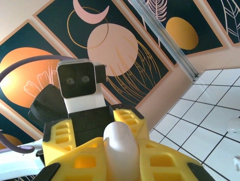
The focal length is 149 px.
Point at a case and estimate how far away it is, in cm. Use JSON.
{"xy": [120, 149], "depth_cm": 7.3}
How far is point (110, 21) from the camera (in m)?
0.709
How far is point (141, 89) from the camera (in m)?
0.774
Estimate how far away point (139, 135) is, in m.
0.125
